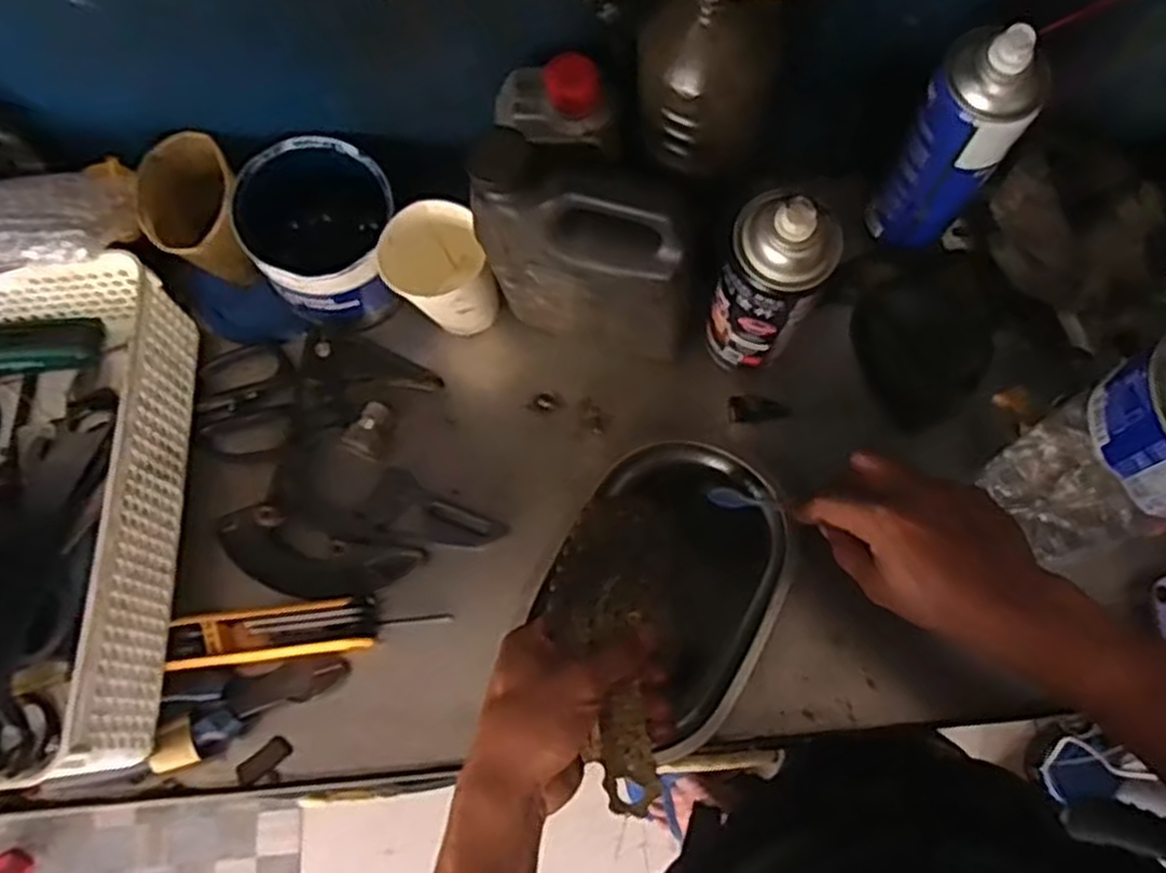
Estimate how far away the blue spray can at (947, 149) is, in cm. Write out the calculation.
Edge pixels: (1034, 29), (876, 239)
Real size ≈ 17.4 cm
Size in pixels = √((1034 − 876)² + (239 − 29)²) = 263 px
Focal length ≈ 820 px
Depth = focal length × real size / size in pixels = 820 × 17.4 / 263 = 54.3 cm
